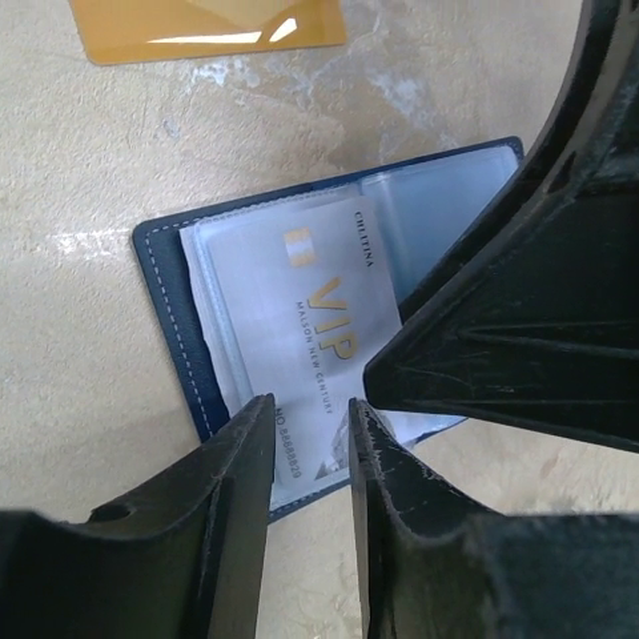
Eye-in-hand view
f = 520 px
Prompt: Which direction of camera yaw, left or right, would bring the card holder at x=431, y=196 closer to the middle of the image?
Response: right

Prompt: Suppose the picture is rotated 360 degrees. Which side of the gripper would the gold card at x=119, y=29 then be on, left or right?
Response: left

Prompt: If I crop the image to keep only what lies right of the gripper, will the gold card at x=119, y=29 still be in the crop?
Response: no

